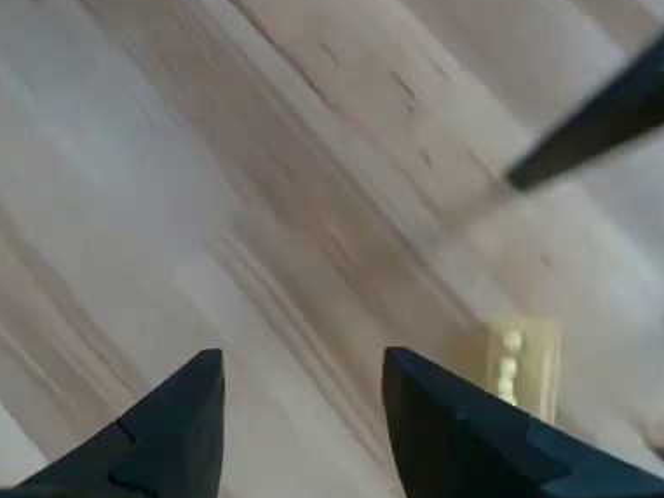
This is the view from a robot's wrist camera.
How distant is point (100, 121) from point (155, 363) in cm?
about 10.0 cm
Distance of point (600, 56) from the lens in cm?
about 22.4 cm
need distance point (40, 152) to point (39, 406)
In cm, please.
about 10.3 cm
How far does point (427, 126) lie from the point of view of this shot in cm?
about 22.1 cm
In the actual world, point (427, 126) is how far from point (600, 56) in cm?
about 6.7 cm
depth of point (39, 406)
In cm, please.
about 21.1 cm
